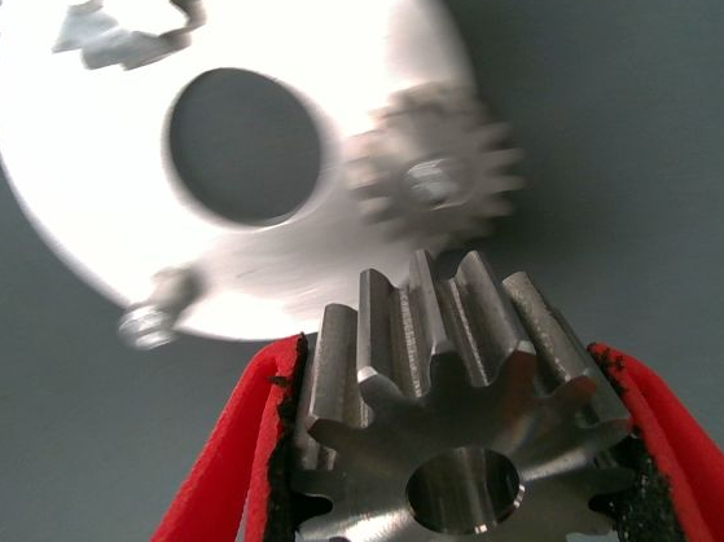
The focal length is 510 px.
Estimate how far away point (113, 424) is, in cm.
19.9
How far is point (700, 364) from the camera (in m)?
0.21
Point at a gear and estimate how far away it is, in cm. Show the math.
Pixel: (459, 418)
Opposite edges: (301, 397), (618, 397)
Apparent size = 618 - 301 = 317 px
True size ≈ 4.6 cm
Distance from the camera = focal length · true size / apparent size = 510 · 4.6 / 317 = 7.4 cm
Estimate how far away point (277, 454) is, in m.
0.07
